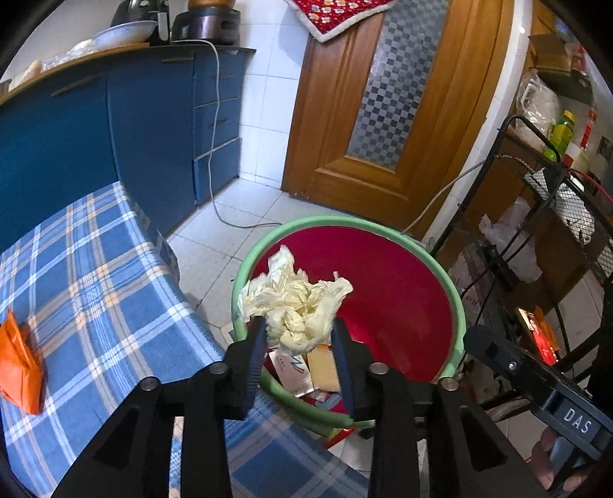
From this vantage point, how far off is the spot at pixel column 274, row 232? Roughly is fine. Answer: around 27 cm
Taking depth into account, what's the distance between the spot at pixel column 274, row 232 and the spot at pixel column 237, row 200? Roughly is fine. Answer: around 103 cm
Does the gap between the lens and the spot at pixel column 325, row 433 exceed 9 cm? Answer: yes
Can you tell how far the spot at pixel column 374, row 278 is from the camera? Roughly is fine. Answer: around 35 cm
In this picture, how far from the camera is the spot at pixel column 237, row 200? Roughly is fine. Answer: around 120 cm
